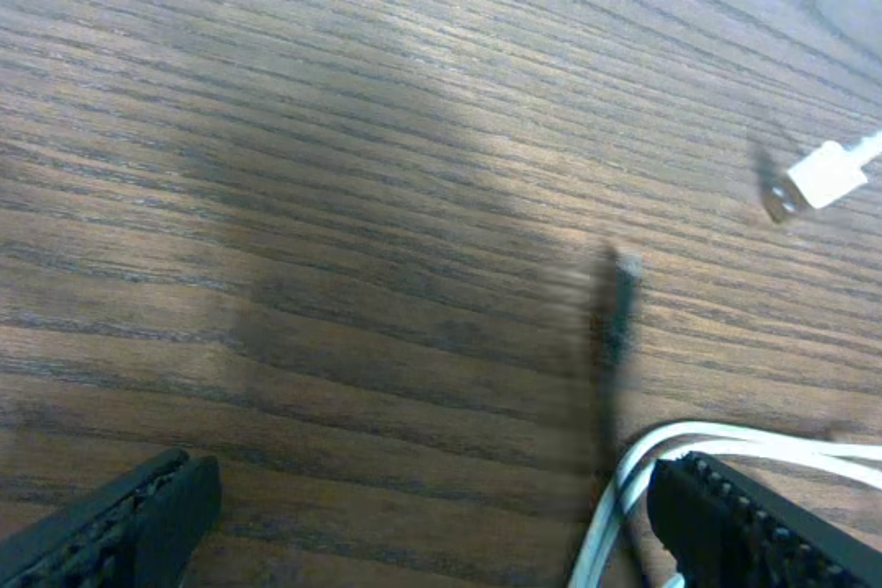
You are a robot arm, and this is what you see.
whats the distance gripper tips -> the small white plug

Close to 179 mm.

